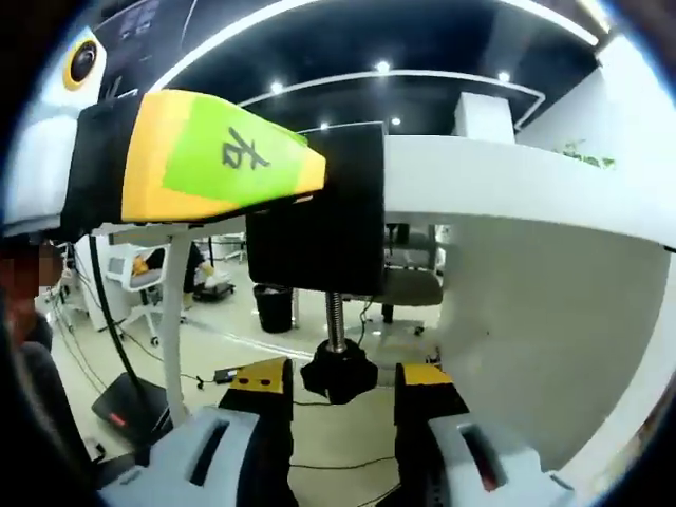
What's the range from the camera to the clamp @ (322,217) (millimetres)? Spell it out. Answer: Sixty-five millimetres.
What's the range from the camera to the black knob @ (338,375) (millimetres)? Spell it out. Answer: Ninety-five millimetres.
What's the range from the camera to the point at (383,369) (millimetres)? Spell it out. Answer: Nine hundred seventy millimetres.
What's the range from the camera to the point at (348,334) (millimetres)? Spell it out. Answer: One thousand three hundred forty-eight millimetres.
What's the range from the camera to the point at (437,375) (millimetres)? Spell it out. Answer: Eighty-two millimetres.
